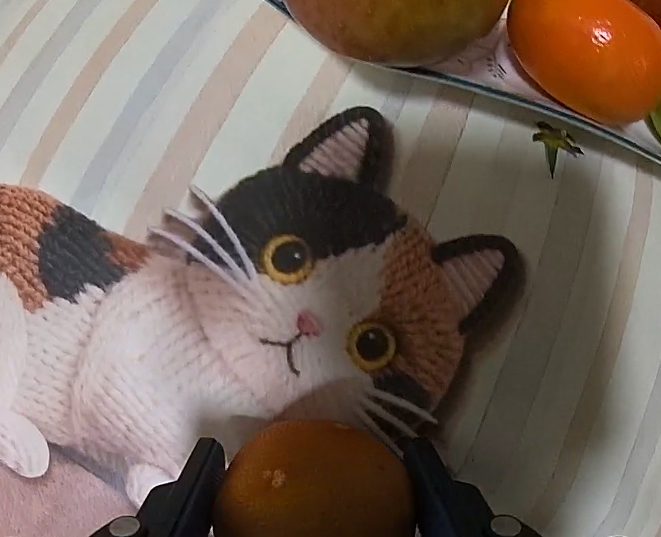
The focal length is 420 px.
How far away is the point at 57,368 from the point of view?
125mm

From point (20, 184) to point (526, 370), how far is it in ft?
0.690

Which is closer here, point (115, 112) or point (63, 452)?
point (63, 452)

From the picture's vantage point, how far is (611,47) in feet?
0.308

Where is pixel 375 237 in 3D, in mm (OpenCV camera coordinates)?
(15, -11, 136)

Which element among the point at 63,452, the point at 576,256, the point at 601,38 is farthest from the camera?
the point at 576,256

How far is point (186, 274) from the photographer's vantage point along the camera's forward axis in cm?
13.2

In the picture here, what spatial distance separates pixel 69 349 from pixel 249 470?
0.286 feet

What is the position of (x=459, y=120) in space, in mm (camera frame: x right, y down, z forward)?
(48, -57, 145)

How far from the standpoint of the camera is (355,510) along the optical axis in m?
0.079

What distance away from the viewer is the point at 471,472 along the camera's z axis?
12.5cm

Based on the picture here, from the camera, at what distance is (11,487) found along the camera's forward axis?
11.4cm

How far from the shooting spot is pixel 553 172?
0.144 m

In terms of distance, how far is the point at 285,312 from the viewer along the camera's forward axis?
5.15 inches

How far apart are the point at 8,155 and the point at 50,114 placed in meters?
0.026

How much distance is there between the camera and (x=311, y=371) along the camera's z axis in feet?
0.419

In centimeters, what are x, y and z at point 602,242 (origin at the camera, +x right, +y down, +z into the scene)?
(10.8, -1.5, 14.1)

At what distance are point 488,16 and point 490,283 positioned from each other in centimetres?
8.7

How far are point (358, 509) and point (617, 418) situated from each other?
0.121 metres

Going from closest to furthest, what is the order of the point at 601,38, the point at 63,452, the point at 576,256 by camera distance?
the point at 601,38, the point at 63,452, the point at 576,256

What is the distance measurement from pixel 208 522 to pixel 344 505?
3.5cm

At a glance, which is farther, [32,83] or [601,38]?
[32,83]
